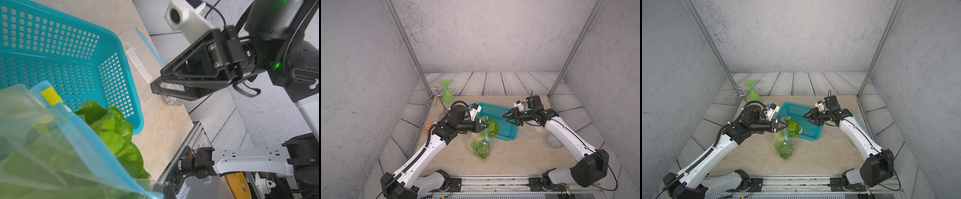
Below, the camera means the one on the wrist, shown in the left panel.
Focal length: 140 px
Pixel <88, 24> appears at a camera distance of 31.9 cm.
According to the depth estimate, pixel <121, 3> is 60.7 cm from the camera.
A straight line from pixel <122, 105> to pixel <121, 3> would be 46.8 cm long.
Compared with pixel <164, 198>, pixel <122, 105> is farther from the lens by 29.0 cm.
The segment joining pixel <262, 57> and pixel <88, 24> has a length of 34.3 cm.
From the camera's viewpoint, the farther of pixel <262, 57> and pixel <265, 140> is pixel <265, 140>.
